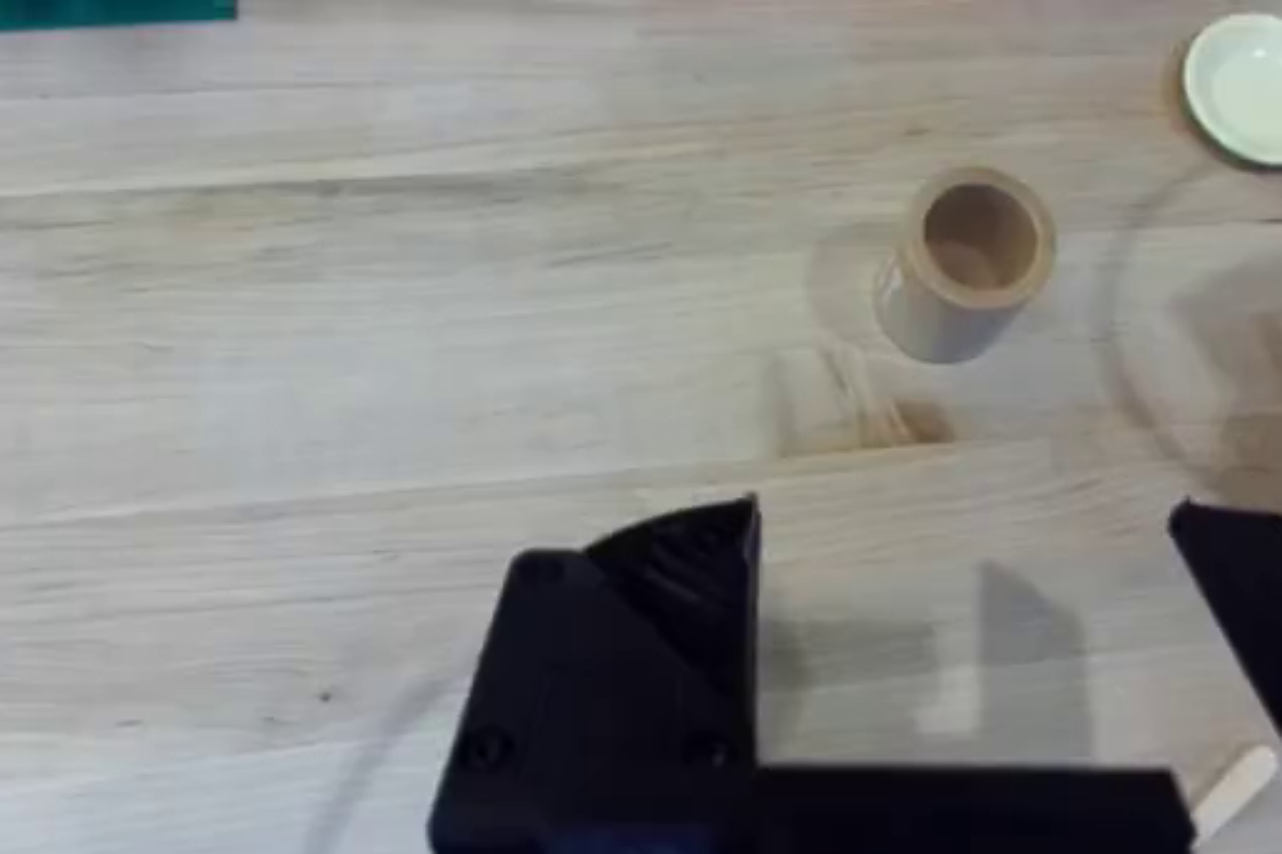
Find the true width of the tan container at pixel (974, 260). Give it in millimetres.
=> Approximately 52 millimetres.
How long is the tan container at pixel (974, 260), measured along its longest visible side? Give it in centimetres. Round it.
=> About 8 centimetres.
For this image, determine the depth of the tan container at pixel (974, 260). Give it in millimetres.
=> Around 372 millimetres.
